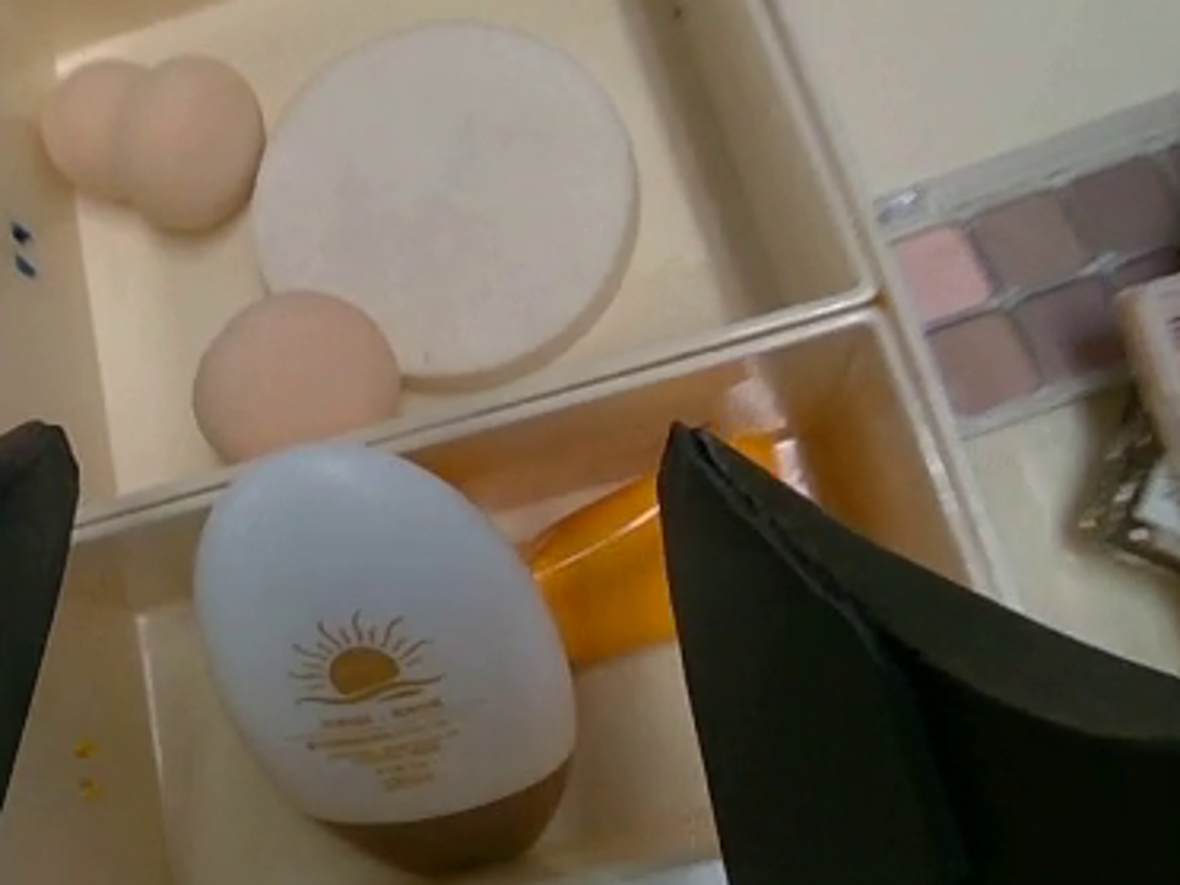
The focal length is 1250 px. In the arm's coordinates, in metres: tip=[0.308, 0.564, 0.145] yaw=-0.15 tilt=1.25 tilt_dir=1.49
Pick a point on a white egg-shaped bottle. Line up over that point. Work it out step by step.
White egg-shaped bottle: pixel (391, 667)
Spot straight below the gripper: (438, 538)
Offset right in the picture ≈ -0.010 m
Offset up in the picture ≈ -0.019 m
Picture right, in the arm's axes = (cos(yaw), sin(yaw)) = (cos(-0.15), sin(-0.15)) = (0.989, -0.149)
Picture up, in the arm's axes = (-sin(yaw), cos(yaw)) = (0.149, 0.989)
Move = offset right × picture right + offset up × picture up = -0.010 × (0.989, -0.149) + (-0.019) × (0.149, 0.989) = (-0.013, -0.017) m
Target = tip + move = (0.308, 0.564) + (-0.013, -0.017) = (0.295, 0.547) m
Length of the move = √((-0.013)² + (-0.017)²) = 0.021 m
Lined up already (within 0.02 m)? 0.021 ≥ 0.02, so no
